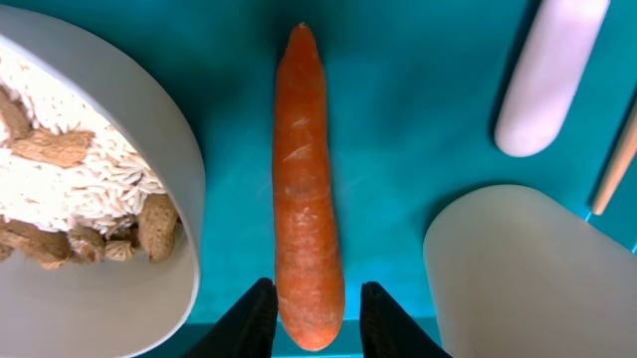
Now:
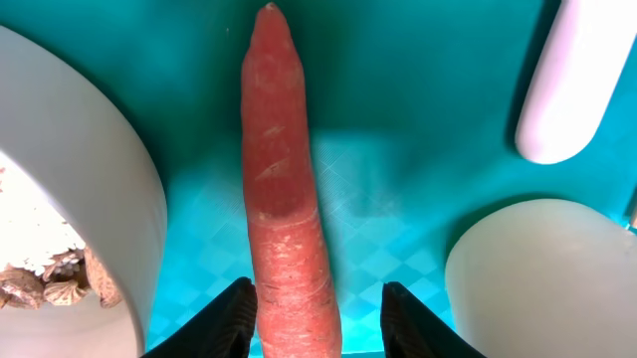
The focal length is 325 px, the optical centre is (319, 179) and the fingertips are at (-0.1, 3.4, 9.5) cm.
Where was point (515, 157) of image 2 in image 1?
[493, 148]
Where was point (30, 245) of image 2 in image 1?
[98, 208]
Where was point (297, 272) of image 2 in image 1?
[312, 238]
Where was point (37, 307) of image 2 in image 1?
[99, 261]
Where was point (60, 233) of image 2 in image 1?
[121, 200]
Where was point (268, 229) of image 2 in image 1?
[291, 201]
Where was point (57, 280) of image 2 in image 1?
[115, 239]
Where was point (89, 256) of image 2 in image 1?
[143, 219]
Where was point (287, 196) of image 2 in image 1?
[308, 175]
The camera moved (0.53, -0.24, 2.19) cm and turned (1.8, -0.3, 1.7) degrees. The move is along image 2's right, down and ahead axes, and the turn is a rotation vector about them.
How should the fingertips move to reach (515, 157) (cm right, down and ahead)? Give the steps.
In image 1: (493, 148)
Lens distortion: small
Without the rotation = (493, 148) rotated by (-1.8, 0.3, -1.7) degrees = (494, 153)
Disparity in x = 494 - 515 = -21 px
Pixels from centre = 494 - 319 = 175 px
Depth = (focal length · move right - pixels from centre · move ahead) / disparity = (325 · 0.53 - 175 · 2.19) / (-21) = (172.25 - 383.25) / (-21) = -211 / (-21) = 10.0 cm
Right of the camera = (x - centre x) · depth / focal length = (515 - 319) · 10.0 / 325 = 6.0 cm
Down from the camera = (y - centre y) · depth / focal length = (157 - 179) · 10.0 / 325 = -0.7 cm
Offset = (right, down, depth) - fingertips = (6.0, -0.7, 10.0) - (-0.1, 3.4, 9.5) = (6.1, -4.1, 0.5) cm
Would closing now pinch that exact spot? no
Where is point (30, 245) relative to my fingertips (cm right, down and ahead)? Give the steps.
In image 1: (98, 208)
Lens distortion: small
Without the rotation = (98, 208) rotated by (-1.8, 0.3, -1.7) degrees = (101, 225)
Disparity in x = 101 - 30 = 71 px
Pixels from centre = 101 - 319 = -218 px
Depth = (focal length · move right - pixels from centre · move ahead) / disparity = (325 · 0.53 - (-218) · 2.19) / 71 = (172.25 - (-477.42)) / 71 = 649.67 / 71 = 9.2 cm
Right of the camera ≈ -8.4 cm
Down from the camera ≈ 1.9 cm
Offset = (right, down, depth) - fingertips = (-8.4, 1.9, 9.2) - (-0.1, 3.4, 9.5) = (-8.3, -1.5, -0.3) cm
Would closing now pinch that exact spot? no
